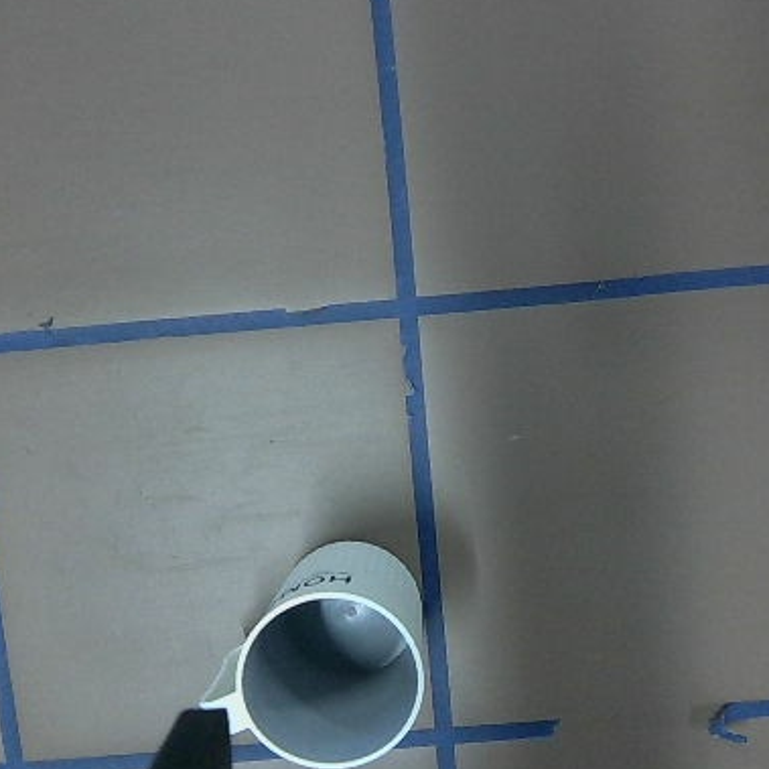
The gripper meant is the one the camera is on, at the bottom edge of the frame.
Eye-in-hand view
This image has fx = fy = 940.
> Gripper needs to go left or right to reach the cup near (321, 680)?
Left.
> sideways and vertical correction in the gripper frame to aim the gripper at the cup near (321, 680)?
Left: 7.6cm, down: 13.1cm.
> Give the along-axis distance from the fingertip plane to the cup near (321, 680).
32.5cm.
